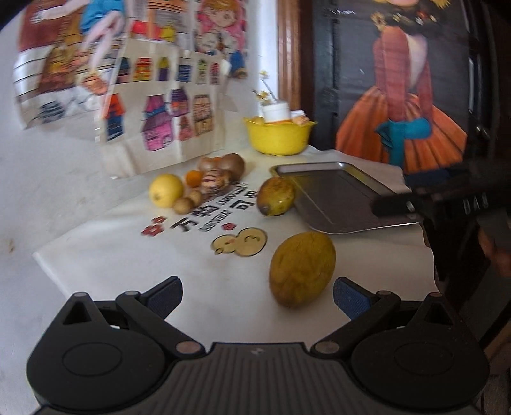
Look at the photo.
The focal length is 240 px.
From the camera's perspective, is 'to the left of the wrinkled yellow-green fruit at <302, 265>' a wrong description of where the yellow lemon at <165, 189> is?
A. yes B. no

B.

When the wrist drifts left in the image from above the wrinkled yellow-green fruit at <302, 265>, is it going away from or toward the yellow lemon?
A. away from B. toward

B.

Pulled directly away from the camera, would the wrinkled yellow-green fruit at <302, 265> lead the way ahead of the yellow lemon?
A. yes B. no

B.

